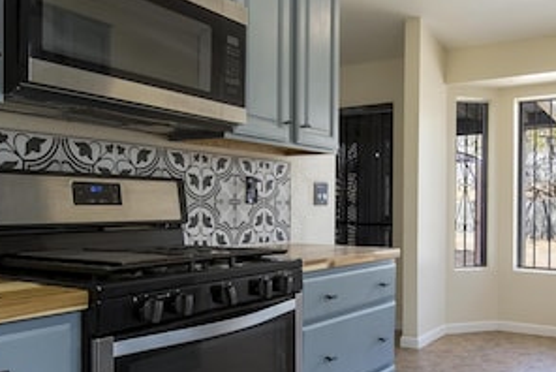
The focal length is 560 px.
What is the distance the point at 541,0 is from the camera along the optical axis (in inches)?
149

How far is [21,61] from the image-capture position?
4.97 feet

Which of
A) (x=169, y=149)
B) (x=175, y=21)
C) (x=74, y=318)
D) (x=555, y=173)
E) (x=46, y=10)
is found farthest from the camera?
(x=555, y=173)

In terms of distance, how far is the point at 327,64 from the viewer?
266 centimetres

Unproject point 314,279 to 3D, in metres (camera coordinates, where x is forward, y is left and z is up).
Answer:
(2.00, -0.14, -0.34)

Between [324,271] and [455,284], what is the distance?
121 inches

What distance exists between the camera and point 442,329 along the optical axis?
4.62 metres

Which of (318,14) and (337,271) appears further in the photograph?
(318,14)

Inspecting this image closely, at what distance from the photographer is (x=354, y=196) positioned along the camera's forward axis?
5.47 metres

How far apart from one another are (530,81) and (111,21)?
3853mm

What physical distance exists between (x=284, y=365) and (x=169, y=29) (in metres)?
1.12

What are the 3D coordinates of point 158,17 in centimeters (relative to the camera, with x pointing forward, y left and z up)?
(185, 35, 50)

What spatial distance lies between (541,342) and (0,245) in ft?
13.3

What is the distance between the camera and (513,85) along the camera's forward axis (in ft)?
15.4

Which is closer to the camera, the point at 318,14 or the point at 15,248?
the point at 15,248

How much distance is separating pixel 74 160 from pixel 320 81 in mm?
1128

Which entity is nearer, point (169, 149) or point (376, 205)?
point (169, 149)

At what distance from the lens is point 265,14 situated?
2.34m

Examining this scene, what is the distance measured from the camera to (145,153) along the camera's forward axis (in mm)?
2217

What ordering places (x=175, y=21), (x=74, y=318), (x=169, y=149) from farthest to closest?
(x=169, y=149), (x=175, y=21), (x=74, y=318)

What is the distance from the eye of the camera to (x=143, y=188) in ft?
6.94

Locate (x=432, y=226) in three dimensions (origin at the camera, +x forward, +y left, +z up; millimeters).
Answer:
(4538, -1305, -341)

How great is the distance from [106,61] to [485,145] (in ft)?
13.1
